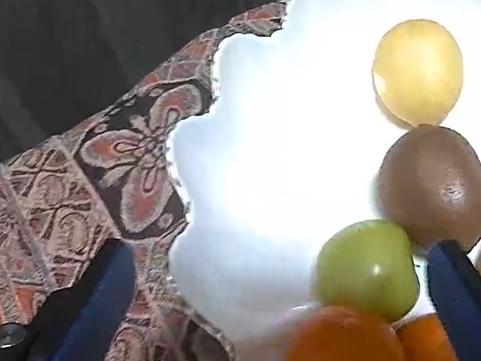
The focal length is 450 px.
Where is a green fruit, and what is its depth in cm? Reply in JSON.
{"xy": [365, 270], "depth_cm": 17.7}
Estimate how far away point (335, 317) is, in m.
0.157
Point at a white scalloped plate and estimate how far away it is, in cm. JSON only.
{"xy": [271, 171], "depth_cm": 23.5}
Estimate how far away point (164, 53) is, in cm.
37.6
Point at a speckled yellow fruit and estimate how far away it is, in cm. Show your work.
Location: (418, 68)
Edge pixels: (372, 72), (463, 72)
Size in the image = 463 − 372 = 91 px
Real size ≈ 5.3 cm
Distance from the camera = focal length × real size ÷ size in the image = 450 × 5.3 ÷ 91 = 26.2 cm
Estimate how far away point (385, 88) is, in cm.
25.1
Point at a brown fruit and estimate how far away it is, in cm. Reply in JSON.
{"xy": [434, 188], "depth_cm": 18.7}
